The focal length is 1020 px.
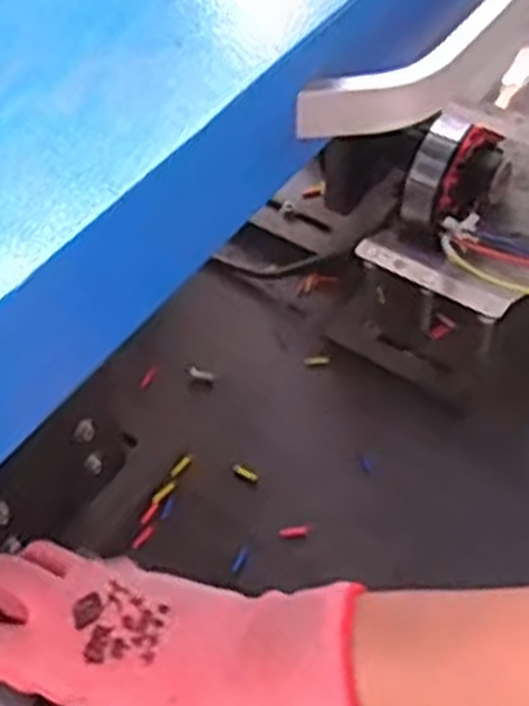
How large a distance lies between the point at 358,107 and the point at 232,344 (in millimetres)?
397

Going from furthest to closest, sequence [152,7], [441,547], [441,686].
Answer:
1. [441,547]
2. [441,686]
3. [152,7]

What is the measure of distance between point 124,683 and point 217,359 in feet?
1.037

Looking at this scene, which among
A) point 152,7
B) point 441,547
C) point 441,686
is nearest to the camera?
point 152,7

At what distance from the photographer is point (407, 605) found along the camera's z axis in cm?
38.8

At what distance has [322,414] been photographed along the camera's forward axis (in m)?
0.644

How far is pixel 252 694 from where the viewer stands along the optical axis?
0.381m

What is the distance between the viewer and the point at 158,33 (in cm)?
29.0

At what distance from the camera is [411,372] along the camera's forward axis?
2.138ft

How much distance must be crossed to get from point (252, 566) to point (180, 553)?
0.045 m

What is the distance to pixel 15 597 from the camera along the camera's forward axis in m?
0.411

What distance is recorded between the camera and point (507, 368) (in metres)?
0.647

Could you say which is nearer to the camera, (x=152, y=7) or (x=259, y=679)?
(x=152, y=7)

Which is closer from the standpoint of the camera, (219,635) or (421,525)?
(219,635)

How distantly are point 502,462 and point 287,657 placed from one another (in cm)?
27.6

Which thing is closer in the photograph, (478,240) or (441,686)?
(441,686)

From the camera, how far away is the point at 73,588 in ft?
1.368

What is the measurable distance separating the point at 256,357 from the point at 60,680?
0.322 metres

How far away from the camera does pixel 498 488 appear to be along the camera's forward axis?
2.015ft

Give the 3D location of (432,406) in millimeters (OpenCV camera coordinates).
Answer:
(102, 31, 641)

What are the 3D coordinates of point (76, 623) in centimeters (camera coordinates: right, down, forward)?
(-7.2, 10.1, 39.6)

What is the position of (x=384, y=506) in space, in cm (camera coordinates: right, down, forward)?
(6.9, 8.7, 61.2)

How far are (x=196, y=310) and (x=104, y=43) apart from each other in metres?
0.428
